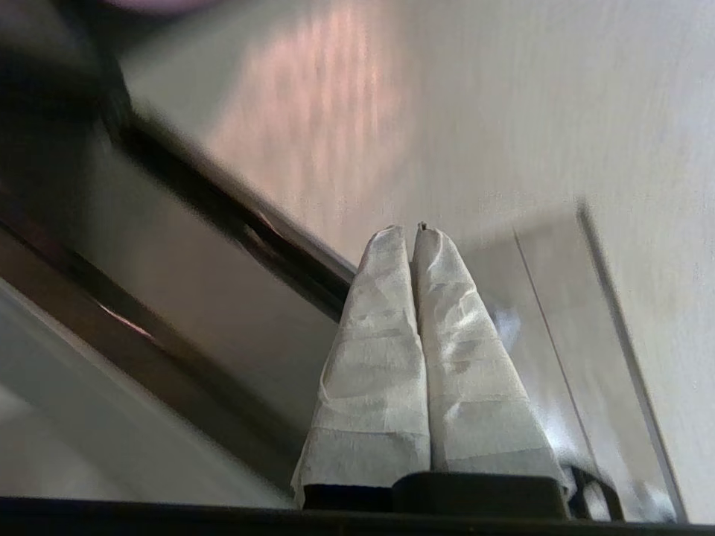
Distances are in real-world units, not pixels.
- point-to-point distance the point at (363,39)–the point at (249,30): 10 cm
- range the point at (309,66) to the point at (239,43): 6 cm
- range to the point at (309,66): 40 cm
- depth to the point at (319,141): 41 cm
